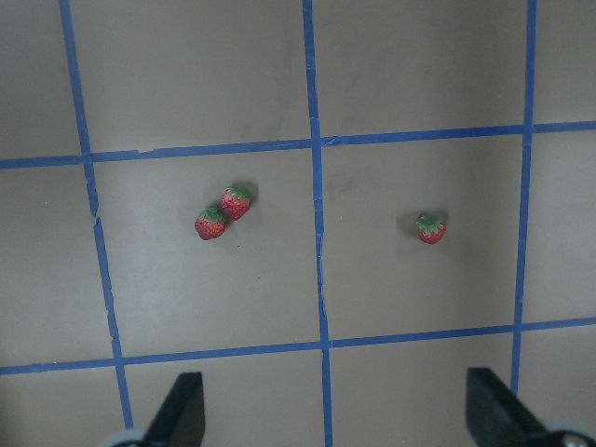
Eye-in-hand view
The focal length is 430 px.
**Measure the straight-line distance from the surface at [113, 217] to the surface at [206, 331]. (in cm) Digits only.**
16.8

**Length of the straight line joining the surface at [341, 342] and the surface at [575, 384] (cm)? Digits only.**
31.2

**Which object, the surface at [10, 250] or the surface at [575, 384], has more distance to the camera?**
surface at [575, 384]

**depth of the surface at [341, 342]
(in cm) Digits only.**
52.0

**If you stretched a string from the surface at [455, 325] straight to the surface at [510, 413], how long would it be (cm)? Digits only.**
43.6

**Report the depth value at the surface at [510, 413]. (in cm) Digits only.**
11.5

